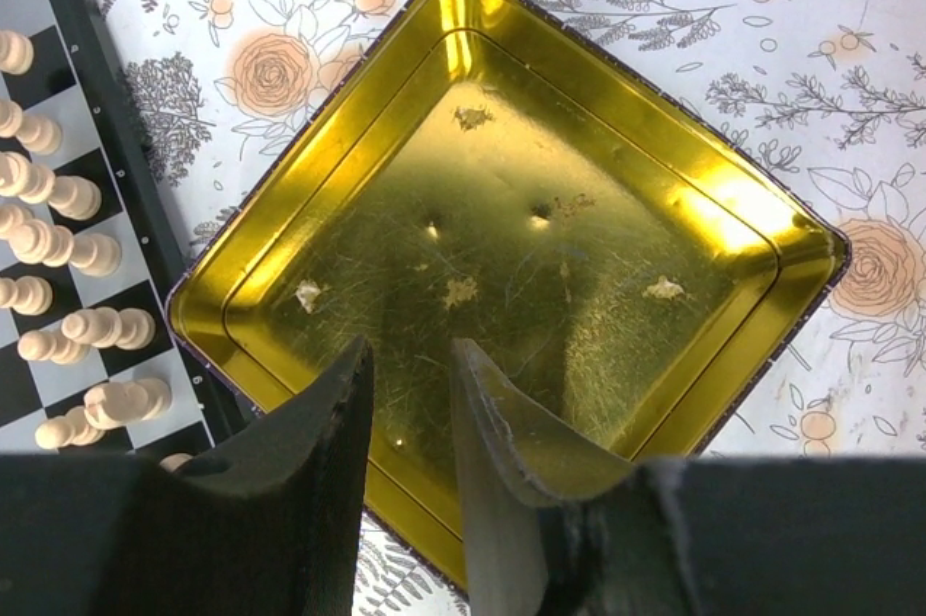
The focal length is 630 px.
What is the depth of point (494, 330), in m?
0.256
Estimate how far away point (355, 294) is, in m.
0.265
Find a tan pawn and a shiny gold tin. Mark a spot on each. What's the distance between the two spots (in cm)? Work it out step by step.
Tan pawn: at (44, 346), depth ≈ 24.0 cm
Shiny gold tin: at (502, 202), depth ≈ 26.1 cm
Difference in the image plane ≈ 18.8 cm
Depth difference = 26.1 − 24.0 = 2.1 cm
Straight-line distance = √(difference in the image plane² + depth difference²) = √(18.8² + 2.1²) = 18.9 cm
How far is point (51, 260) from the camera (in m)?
0.232
